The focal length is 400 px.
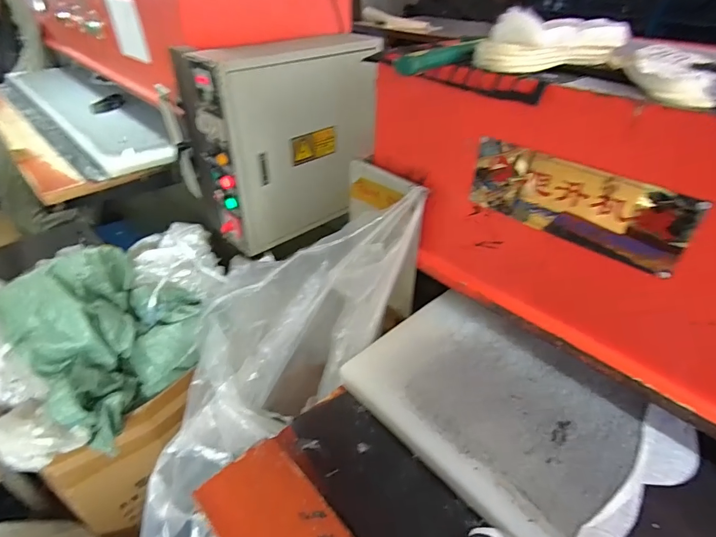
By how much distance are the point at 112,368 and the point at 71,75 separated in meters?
1.759

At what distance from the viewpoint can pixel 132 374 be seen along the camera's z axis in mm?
1126

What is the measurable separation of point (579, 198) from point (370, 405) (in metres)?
0.403

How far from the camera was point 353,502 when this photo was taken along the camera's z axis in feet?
1.654

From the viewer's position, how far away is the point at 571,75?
1.725 ft

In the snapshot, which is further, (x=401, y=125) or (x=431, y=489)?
(x=401, y=125)

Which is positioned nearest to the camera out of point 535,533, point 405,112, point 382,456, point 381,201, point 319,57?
point 535,533

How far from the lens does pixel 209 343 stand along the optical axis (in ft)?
2.659

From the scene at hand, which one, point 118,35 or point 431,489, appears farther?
point 118,35

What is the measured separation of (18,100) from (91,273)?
1402mm

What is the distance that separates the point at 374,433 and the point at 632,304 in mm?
384

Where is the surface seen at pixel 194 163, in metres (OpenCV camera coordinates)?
(-0.466, -0.301, 1.161)

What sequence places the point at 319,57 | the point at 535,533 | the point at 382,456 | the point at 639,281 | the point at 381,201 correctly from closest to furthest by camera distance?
the point at 535,533
the point at 639,281
the point at 382,456
the point at 381,201
the point at 319,57

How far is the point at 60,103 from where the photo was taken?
5.740ft

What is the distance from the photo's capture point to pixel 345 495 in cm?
50.9

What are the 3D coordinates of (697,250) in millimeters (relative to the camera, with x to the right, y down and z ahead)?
(373, -20, 440)

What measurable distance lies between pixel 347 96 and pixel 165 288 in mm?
714

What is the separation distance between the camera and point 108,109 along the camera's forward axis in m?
1.615

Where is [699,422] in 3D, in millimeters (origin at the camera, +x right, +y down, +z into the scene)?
(421, 190, 496)

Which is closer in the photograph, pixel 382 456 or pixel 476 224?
pixel 382 456

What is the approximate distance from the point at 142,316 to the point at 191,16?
2.544ft

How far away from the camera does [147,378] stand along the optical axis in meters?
1.122

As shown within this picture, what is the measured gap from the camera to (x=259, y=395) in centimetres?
74.2
